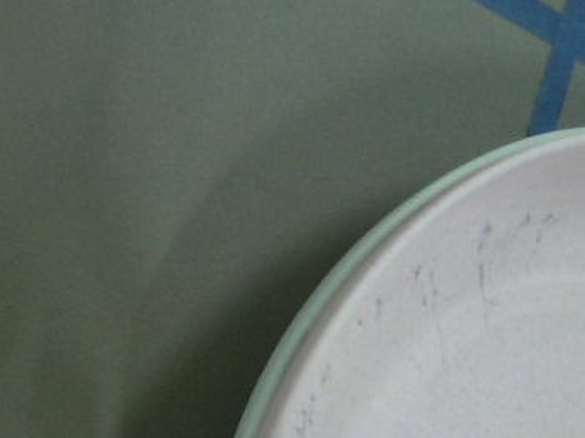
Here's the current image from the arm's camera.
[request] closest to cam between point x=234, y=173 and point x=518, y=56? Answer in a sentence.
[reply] When point x=234, y=173 and point x=518, y=56 are compared by distance to the camera, the closer is point x=234, y=173.
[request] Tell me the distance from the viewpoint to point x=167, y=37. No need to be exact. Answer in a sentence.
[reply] Along the camera's viewing axis, point x=167, y=37 is 7 in out.
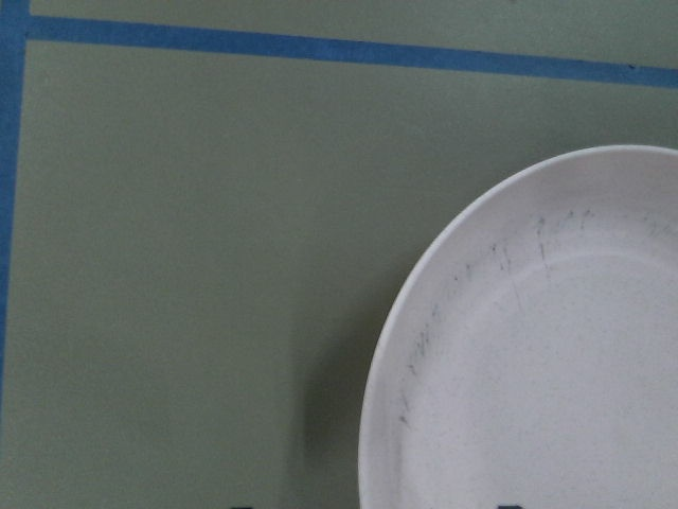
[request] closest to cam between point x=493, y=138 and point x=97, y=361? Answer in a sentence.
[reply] When point x=493, y=138 and point x=97, y=361 are compared by distance to the camera, the closer is point x=97, y=361.
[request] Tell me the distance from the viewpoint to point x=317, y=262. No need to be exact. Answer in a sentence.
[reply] Along the camera's viewing axis, point x=317, y=262 is 8 in out.
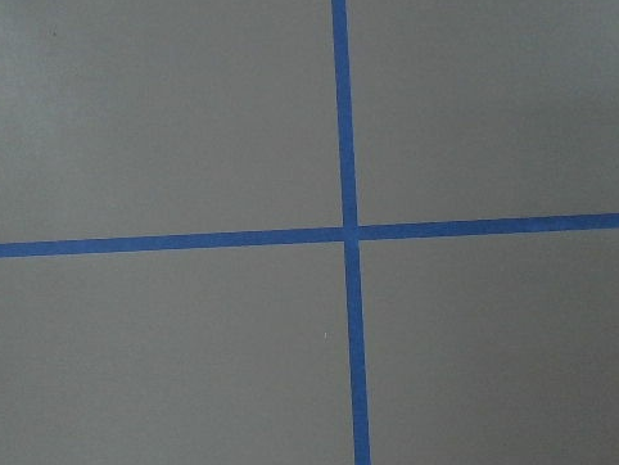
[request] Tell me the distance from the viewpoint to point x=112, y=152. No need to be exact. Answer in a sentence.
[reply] Along the camera's viewing axis, point x=112, y=152 is 16 in out.
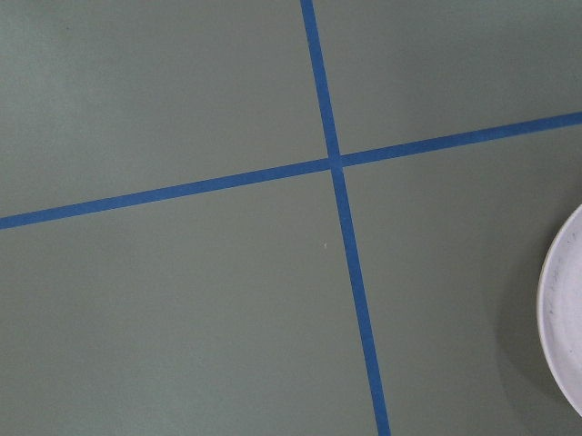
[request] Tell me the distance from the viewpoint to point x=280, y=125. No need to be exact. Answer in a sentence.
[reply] Along the camera's viewing axis, point x=280, y=125 is 14 in out.
